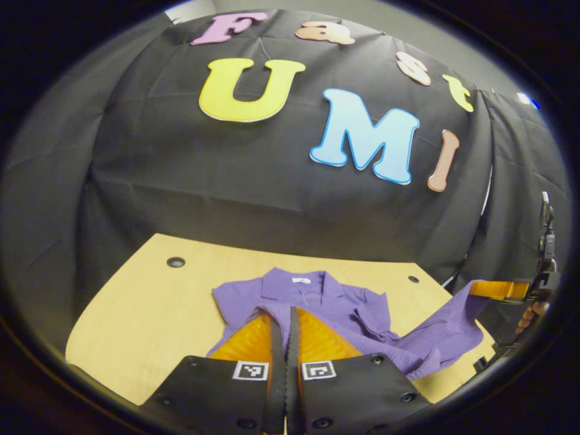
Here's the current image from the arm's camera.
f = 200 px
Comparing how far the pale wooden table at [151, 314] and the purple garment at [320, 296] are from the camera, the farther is the purple garment.
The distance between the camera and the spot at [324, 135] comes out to 579 mm.
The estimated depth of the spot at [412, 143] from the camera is 598 mm.
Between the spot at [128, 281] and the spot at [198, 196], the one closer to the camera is the spot at [128, 281].
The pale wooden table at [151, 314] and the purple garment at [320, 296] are 429 mm apart.
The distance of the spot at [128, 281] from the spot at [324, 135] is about 761 mm.
